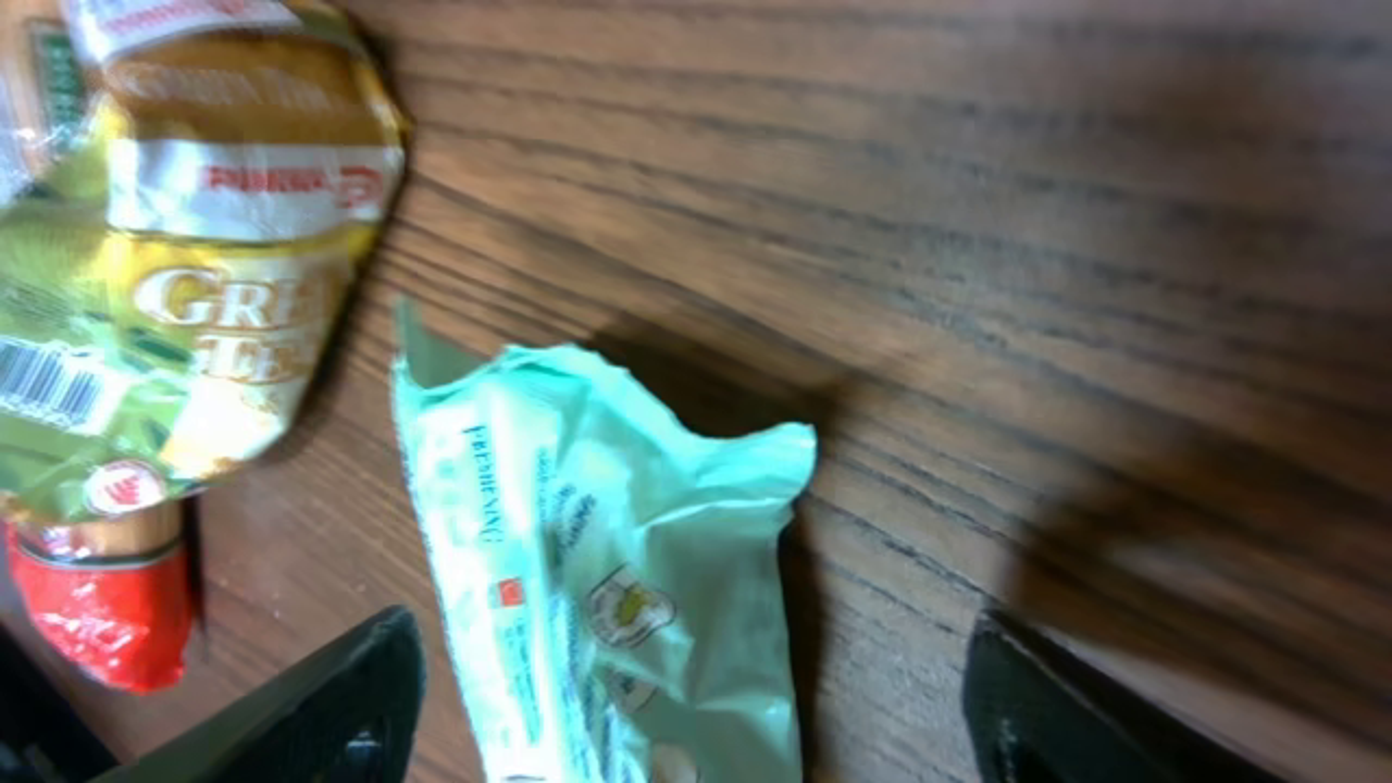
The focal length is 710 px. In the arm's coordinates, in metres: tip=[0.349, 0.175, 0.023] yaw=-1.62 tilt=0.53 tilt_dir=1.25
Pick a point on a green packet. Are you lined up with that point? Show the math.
Green packet: at (605, 518)
Spot straight below the gripper: (727, 603)
Error right in the image ≈ -0.015 m
Error up in the image ≈ 0.014 m
Image right, in the arm's axes = (cos(yaw), sin(yaw)) = (cos(-1.62), sin(-1.62)) = (-0.049, -0.999)
Image up, in the arm's axes = (-sin(yaw), cos(yaw)) = (0.999, -0.049)
Move = error right * image right + error up * image up = -0.015 * (-0.049, -0.999) + 0.014 * (0.999, -0.049) = (0.015, 0.014) m
Target = tip + move = (0.349, 0.175) + (0.015, 0.014) = (0.364, 0.189) m
Distance to move = sqrt(0.015^2 + 0.014^2) = 0.021 m
Lined up (within 0.02 m)? 0.021 >= 0.02, so no
